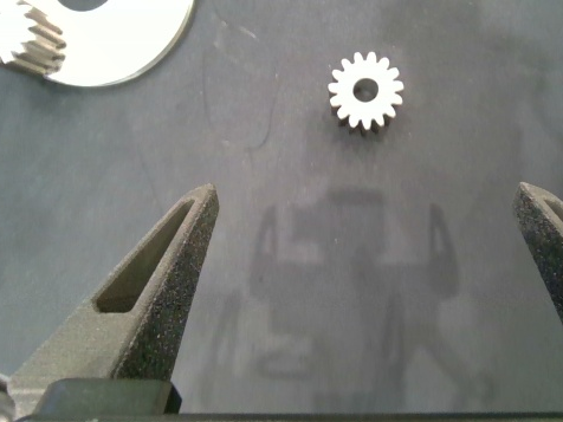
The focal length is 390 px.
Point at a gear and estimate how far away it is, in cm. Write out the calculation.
Pixel: (366, 89)
Opposite edges: (366, 58), (366, 130)
Apparent size = 130 - 58 = 72 px
Real size ≈ 4.0 cm
Distance = focal length * real size / apparent size = 390 * 4.0 / 72 = 21.7 cm
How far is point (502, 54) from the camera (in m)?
0.238
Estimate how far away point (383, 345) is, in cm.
25.2
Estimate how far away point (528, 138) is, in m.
0.240
